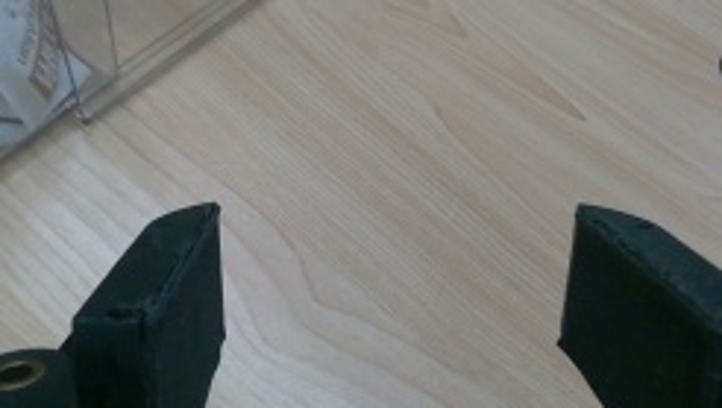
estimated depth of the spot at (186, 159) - 26 centimeters
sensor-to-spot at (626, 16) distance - 36 centimeters
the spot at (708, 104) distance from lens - 34 centimeters
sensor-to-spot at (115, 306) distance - 7 centimeters
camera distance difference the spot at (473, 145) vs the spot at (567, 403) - 5 centimeters
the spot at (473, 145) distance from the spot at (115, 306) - 24 centimeters
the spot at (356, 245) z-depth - 25 centimeters
